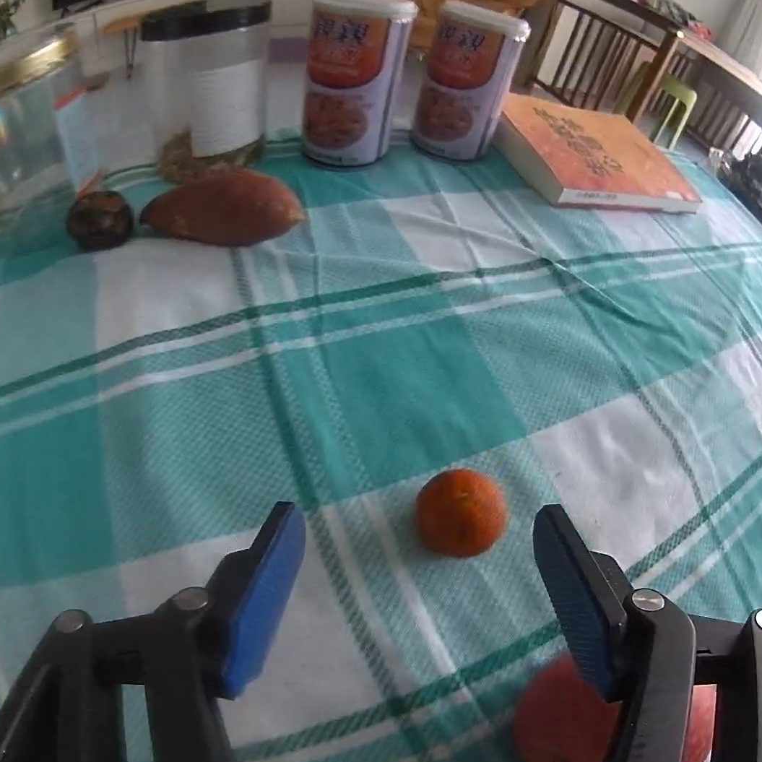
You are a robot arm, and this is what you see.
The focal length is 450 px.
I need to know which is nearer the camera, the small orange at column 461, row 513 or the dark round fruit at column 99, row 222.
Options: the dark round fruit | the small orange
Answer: the small orange
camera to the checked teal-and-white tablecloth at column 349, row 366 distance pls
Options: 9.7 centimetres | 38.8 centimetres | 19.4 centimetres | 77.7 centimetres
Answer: 19.4 centimetres
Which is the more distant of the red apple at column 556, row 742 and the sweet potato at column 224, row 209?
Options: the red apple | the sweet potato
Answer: the sweet potato
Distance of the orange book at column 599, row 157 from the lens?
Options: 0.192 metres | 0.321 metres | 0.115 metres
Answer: 0.321 metres
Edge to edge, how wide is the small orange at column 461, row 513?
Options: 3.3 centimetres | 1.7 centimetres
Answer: 3.3 centimetres
